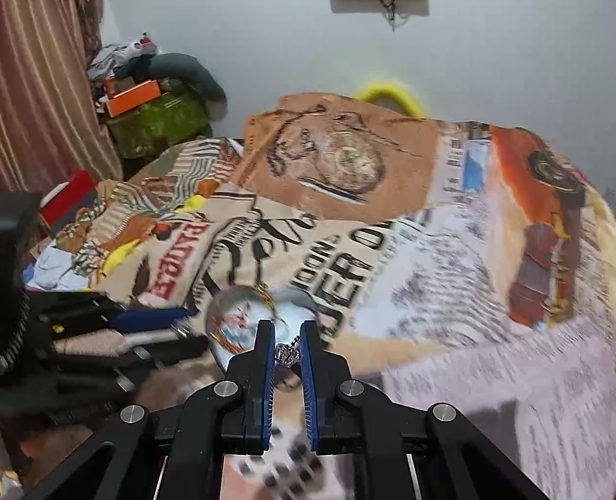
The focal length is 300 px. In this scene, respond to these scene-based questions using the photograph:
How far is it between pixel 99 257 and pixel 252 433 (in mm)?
778

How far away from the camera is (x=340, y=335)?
25.9cm

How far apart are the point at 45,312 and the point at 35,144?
1.715 metres

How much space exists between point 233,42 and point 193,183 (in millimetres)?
926

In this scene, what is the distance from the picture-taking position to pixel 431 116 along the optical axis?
116.4cm

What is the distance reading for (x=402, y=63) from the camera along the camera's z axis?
1.053 meters

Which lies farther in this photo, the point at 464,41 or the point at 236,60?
the point at 236,60

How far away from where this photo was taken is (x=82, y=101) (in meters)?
1.196

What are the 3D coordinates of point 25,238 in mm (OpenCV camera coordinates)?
(-150, -8, 107)

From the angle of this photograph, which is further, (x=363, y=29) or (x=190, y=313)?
(x=363, y=29)

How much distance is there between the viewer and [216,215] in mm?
504

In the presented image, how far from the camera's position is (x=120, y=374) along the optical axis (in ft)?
0.399

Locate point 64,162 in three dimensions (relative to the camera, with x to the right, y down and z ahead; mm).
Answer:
(-1389, -528, 1253)

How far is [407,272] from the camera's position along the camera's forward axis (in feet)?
0.972

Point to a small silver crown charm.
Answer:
(288, 354)

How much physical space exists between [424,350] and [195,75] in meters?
1.609

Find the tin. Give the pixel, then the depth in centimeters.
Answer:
[237,304], 26.3 centimeters

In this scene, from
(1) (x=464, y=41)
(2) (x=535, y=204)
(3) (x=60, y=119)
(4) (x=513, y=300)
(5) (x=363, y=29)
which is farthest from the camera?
(3) (x=60, y=119)

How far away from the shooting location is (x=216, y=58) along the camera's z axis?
4.388 feet
